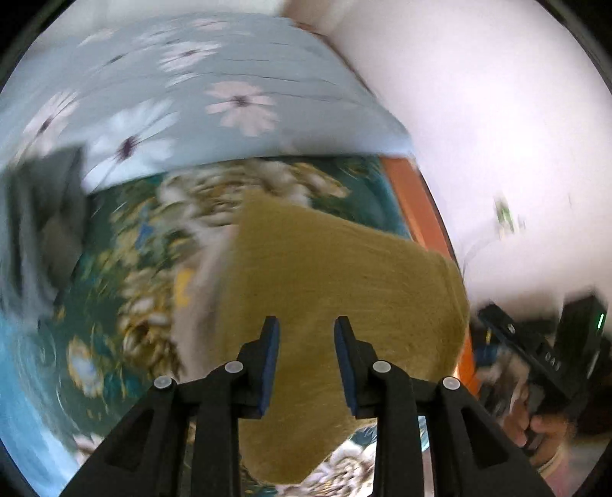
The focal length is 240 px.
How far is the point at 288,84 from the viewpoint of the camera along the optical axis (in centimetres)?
45.0

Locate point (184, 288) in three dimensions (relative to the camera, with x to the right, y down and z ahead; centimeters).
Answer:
(-14.1, 3.7, 25.0)

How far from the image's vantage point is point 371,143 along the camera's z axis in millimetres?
530

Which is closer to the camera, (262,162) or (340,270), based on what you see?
(340,270)

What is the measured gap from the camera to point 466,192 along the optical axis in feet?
3.989

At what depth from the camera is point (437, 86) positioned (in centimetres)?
108.5

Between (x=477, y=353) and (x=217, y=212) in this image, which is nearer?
(x=217, y=212)

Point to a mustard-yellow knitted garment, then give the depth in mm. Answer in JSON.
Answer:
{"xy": [344, 275], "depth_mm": 180}

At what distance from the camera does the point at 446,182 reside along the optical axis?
1334 mm

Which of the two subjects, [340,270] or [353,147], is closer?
[340,270]

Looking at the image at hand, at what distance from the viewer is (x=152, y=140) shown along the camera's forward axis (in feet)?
0.985

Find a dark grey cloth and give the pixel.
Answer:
[46, 199]

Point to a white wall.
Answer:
(497,115)

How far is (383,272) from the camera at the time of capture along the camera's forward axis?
0.635 ft

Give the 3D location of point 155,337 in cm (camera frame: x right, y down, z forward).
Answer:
(-21.0, 11.2, 27.1)

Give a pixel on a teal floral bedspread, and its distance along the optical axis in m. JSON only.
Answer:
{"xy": [115, 268], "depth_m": 0.269}

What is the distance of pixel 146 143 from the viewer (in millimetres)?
296

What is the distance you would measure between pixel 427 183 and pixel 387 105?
2.449 ft

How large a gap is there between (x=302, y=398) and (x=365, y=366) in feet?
0.296

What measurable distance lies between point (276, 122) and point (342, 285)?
0.373 meters

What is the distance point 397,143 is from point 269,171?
1.296ft
